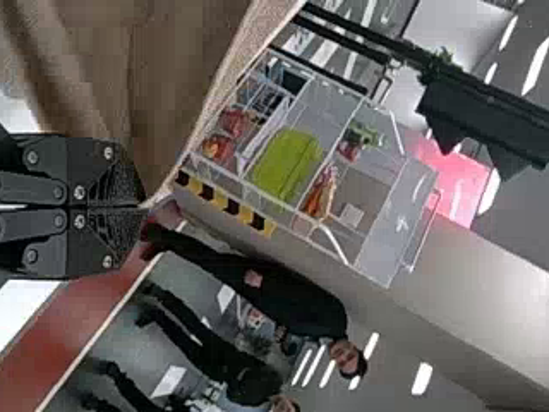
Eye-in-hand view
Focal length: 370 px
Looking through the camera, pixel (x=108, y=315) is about 2773 mm away.
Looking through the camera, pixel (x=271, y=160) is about 1713 mm away.
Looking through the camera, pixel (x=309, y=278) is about 2625 mm away.
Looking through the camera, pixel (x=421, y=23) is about 10002 mm away.
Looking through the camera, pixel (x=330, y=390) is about 7382 mm away.
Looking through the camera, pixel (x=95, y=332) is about 2731 mm away.
